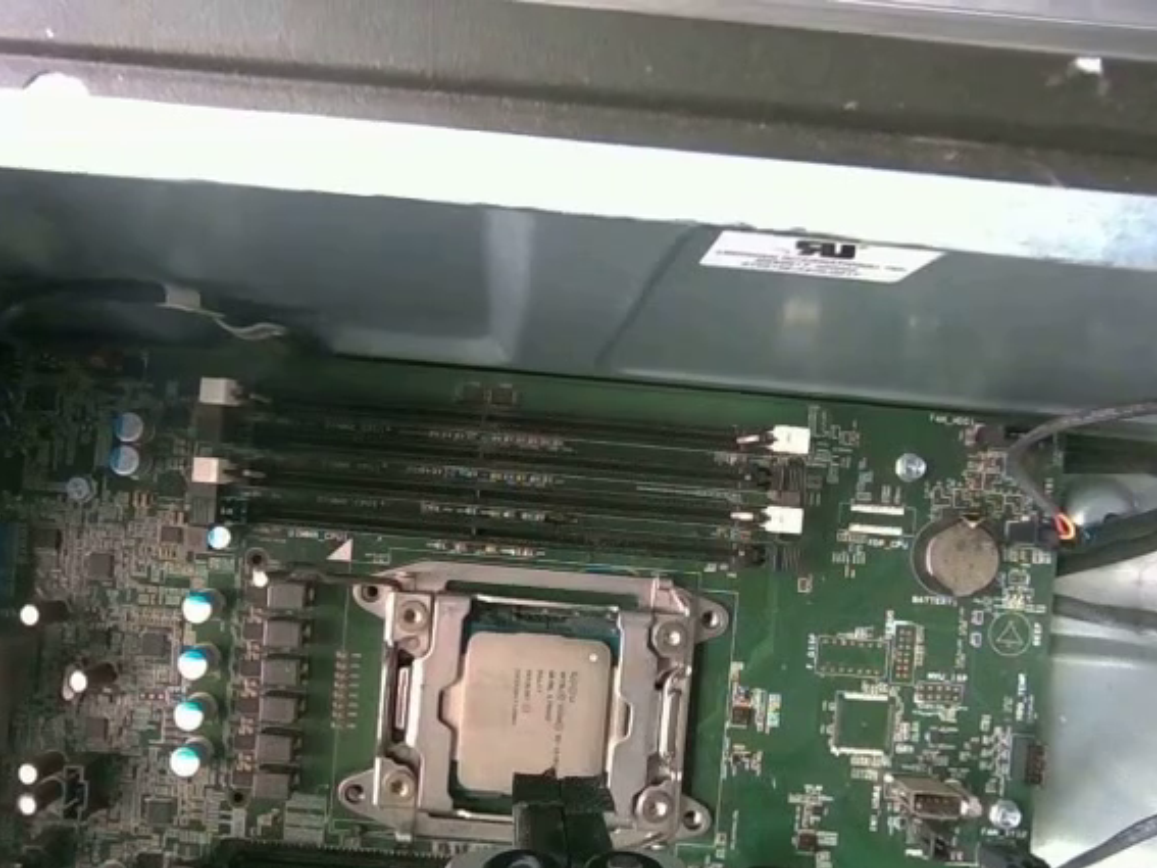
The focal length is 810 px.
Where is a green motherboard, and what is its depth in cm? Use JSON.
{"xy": [860, 556], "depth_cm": 22.6}
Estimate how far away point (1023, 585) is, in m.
0.227
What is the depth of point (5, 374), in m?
0.224
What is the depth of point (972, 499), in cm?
22.7
